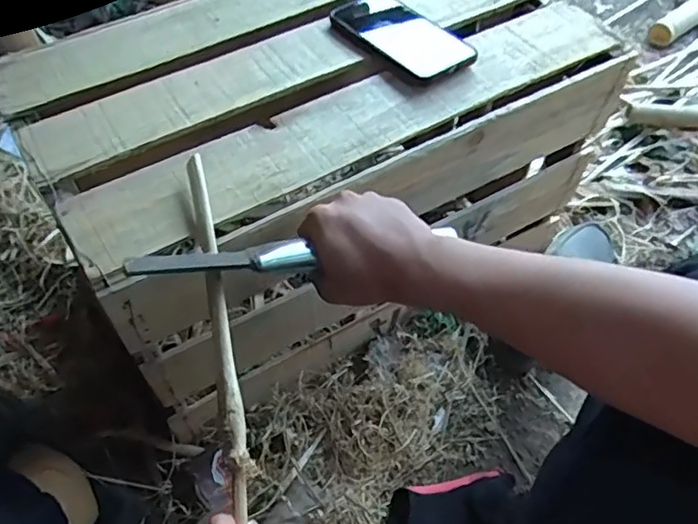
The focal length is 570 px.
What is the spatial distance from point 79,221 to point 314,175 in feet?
0.676

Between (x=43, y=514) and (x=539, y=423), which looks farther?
(x=539, y=423)

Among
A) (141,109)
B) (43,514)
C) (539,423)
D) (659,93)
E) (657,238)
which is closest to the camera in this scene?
(43,514)

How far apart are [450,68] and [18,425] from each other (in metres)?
0.633

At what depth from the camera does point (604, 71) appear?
2.041 feet

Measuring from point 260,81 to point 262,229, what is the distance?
7.47 inches

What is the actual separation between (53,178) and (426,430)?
50.8 cm

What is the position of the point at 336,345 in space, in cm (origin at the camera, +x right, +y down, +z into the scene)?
(-1.8, 11.3, 75.0)

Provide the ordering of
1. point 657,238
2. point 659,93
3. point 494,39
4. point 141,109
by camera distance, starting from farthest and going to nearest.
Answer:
point 659,93, point 657,238, point 494,39, point 141,109

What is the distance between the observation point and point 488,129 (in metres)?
0.588

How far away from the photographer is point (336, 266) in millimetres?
438

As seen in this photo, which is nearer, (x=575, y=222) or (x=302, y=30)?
(x=302, y=30)

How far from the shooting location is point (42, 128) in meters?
0.553

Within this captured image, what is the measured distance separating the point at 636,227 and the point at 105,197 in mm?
815

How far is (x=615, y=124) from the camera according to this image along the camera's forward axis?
1098 millimetres

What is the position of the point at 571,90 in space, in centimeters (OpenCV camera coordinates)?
(22.3, -16.9, 61.2)

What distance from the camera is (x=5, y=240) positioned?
2.945 ft

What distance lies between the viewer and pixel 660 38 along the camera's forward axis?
1307mm

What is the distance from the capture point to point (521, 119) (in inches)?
23.45

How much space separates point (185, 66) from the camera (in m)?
0.619

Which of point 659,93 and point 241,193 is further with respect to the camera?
point 659,93

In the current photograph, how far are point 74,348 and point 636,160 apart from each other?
0.975 metres

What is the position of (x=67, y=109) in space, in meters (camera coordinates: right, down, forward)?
(-0.283, -0.151, 0.577)
